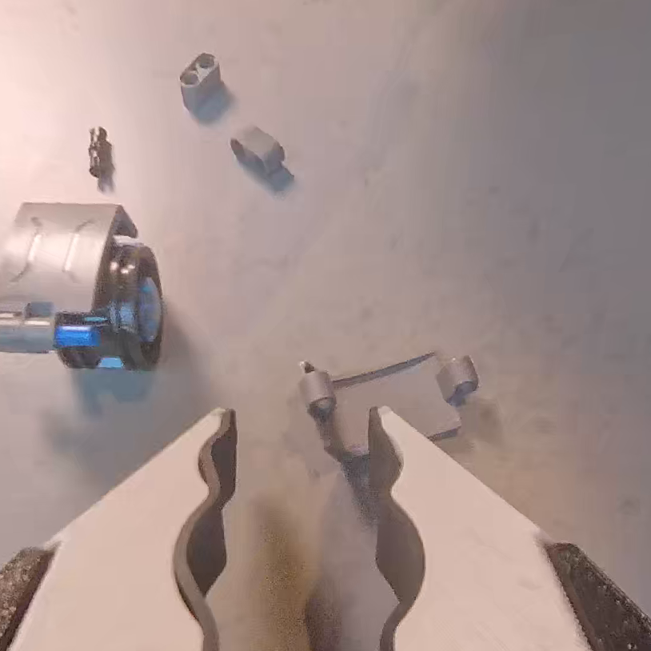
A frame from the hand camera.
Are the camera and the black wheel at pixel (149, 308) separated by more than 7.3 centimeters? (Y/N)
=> Y
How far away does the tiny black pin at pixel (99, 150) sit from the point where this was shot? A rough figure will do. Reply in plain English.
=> The tiny black pin at pixel (99, 150) appears at a camera distance of 21 centimeters.
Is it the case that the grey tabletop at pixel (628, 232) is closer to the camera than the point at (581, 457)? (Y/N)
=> N
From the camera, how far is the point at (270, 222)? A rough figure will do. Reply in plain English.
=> From the lens, the point at (270, 222) is about 20 centimeters away.
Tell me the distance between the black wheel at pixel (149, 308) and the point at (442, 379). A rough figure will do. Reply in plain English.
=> The vector from the black wheel at pixel (149, 308) to the point at (442, 379) has a length of 8 centimeters.
